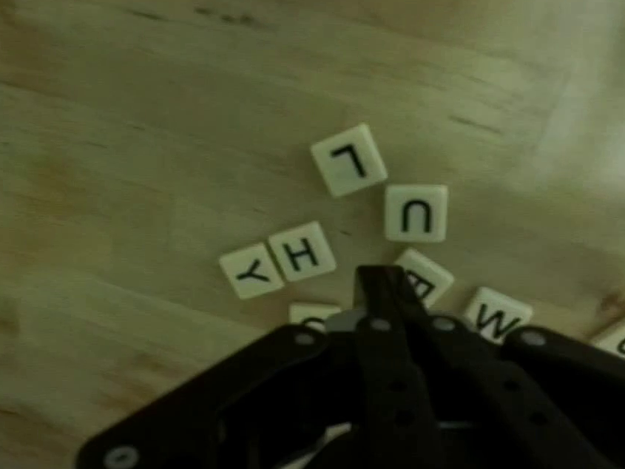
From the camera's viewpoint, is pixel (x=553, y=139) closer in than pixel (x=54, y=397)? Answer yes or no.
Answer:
yes
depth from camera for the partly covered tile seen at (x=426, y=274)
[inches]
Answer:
From the viewpoint of this photo, the partly covered tile seen at (x=426, y=274) is 7.1 inches away.
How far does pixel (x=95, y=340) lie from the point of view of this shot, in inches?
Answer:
Pixel (x=95, y=340) sits 8.7 inches from the camera.
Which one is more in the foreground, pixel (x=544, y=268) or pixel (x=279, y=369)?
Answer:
When pixel (x=544, y=268) and pixel (x=279, y=369) are compared by distance to the camera, the closer is pixel (x=279, y=369).
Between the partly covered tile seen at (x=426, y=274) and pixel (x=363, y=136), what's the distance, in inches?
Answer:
The partly covered tile seen at (x=426, y=274) and pixel (x=363, y=136) sit about 2.0 inches from each other.
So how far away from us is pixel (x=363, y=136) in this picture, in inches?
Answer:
Pixel (x=363, y=136) sits 6.4 inches from the camera.
